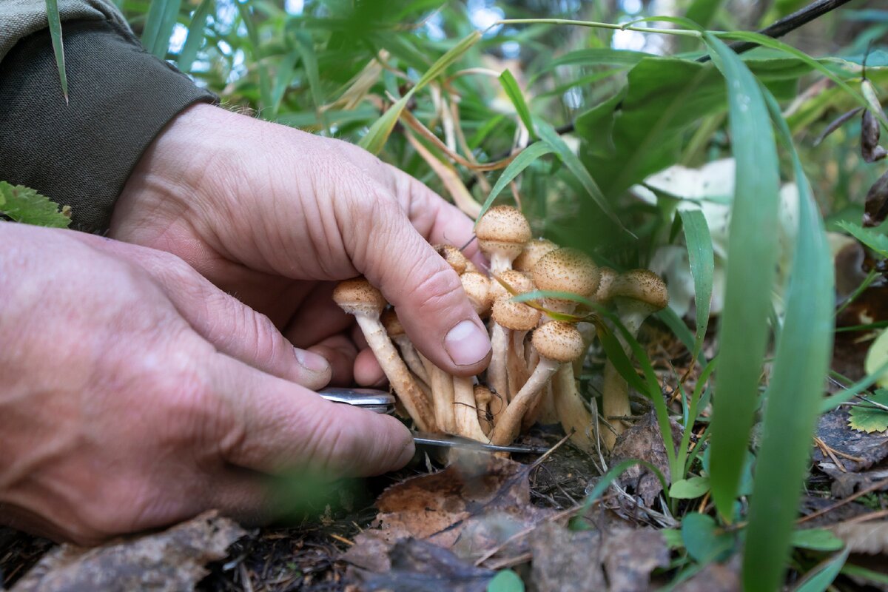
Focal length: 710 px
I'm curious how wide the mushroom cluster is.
Around 10.4 centimeters
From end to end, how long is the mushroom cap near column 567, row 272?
Around 2.2 centimeters
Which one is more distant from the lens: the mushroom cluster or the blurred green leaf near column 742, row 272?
The mushroom cluster
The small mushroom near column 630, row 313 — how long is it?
Around 6.4 centimeters
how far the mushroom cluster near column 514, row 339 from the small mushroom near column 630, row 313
Around 4.3 centimeters
